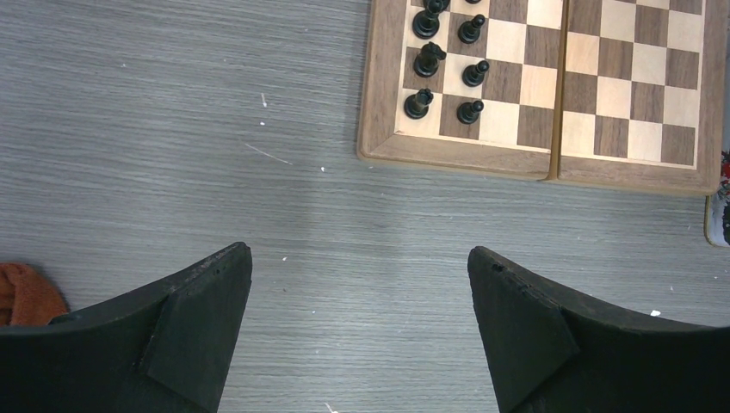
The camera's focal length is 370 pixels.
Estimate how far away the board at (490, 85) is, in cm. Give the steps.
Real span ≈ 14.5 cm
Edge pixels: (366, 77), (557, 90)
Span in the image = √((557 - 366)² + (90 - 77)²) = 191 px
Depth = focal length × real span / span in the image = 370 × 14.5 / 191 = 28.1 cm
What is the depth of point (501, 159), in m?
0.273
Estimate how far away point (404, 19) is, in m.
0.266
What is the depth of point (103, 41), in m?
0.262
